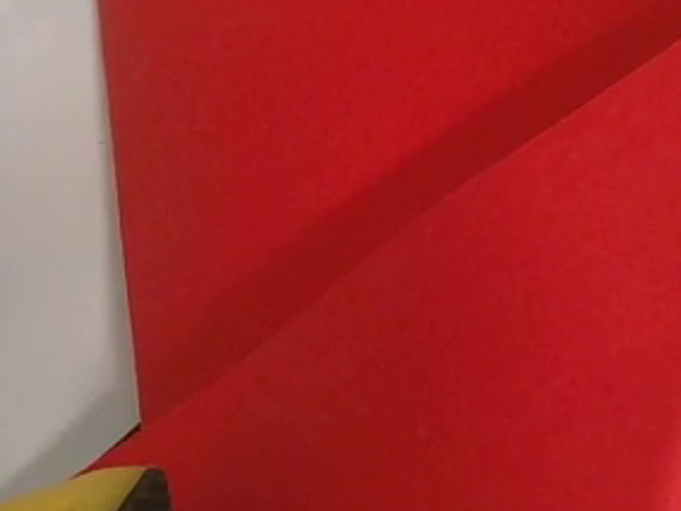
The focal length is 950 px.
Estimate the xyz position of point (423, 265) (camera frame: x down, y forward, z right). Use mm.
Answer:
(1, 94, 8)

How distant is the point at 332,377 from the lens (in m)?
0.096

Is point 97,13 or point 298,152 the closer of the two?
point 298,152

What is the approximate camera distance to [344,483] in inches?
3.60

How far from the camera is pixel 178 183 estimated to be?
0.140 metres

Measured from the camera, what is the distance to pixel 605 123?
89mm

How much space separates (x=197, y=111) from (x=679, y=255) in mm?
82

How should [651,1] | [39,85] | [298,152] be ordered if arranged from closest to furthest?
[651,1]
[298,152]
[39,85]

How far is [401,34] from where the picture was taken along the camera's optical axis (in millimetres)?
121

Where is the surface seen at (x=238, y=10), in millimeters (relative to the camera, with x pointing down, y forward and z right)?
(-37, 143, -15)

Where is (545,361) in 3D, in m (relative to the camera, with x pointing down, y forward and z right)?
(0.009, 0.083, 0.018)

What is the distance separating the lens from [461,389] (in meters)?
0.087

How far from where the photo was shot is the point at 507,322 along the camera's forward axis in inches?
3.40

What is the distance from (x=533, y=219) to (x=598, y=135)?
0.033 ft

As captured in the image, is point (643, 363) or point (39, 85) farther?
point (39, 85)

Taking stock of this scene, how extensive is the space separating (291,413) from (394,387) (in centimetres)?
1.3

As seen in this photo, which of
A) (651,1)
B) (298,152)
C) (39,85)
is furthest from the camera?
(39,85)

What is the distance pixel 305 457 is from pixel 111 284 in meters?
0.056

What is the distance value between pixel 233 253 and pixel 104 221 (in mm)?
26

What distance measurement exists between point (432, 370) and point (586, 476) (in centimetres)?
1.7

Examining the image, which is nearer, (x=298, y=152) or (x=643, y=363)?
(x=643, y=363)

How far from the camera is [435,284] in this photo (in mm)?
92

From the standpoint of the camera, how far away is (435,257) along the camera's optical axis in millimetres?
93
